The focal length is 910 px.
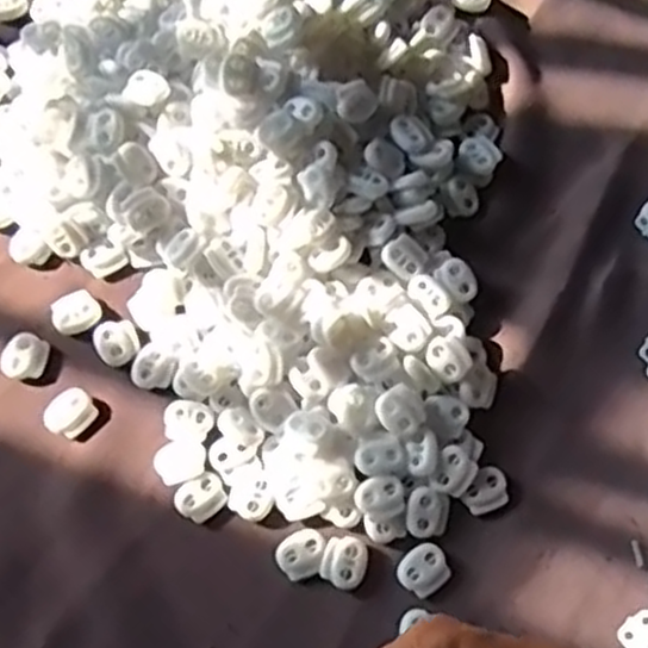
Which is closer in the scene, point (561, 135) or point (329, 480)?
point (329, 480)

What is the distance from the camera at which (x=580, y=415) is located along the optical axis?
421 mm

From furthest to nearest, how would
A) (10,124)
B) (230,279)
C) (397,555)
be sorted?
(10,124), (230,279), (397,555)

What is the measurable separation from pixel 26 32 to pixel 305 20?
6.41 inches

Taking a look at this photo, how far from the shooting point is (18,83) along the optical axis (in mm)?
503

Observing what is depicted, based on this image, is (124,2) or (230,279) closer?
(230,279)

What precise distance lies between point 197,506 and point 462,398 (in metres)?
0.130

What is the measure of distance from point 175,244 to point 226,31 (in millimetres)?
114

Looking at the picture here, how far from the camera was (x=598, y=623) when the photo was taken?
1.268 ft

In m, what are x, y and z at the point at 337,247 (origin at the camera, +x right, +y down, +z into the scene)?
(0.007, -0.037, 0.436)

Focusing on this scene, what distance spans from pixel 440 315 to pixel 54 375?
0.186 metres

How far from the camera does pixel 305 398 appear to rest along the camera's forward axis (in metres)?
0.417

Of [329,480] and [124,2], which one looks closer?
[329,480]

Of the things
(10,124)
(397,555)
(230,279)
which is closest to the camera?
(397,555)

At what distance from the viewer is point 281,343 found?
1.375 ft

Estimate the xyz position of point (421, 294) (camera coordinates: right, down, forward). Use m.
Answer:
(0.047, -0.014, 0.436)

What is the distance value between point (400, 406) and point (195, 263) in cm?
12.3

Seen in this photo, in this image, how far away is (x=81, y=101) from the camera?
18.66 inches

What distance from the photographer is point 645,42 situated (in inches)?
20.02

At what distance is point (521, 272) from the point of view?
452mm

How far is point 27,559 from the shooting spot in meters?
0.410

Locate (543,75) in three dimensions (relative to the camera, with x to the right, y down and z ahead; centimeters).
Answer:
(12.2, -13.8, 49.8)

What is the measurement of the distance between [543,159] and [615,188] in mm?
41
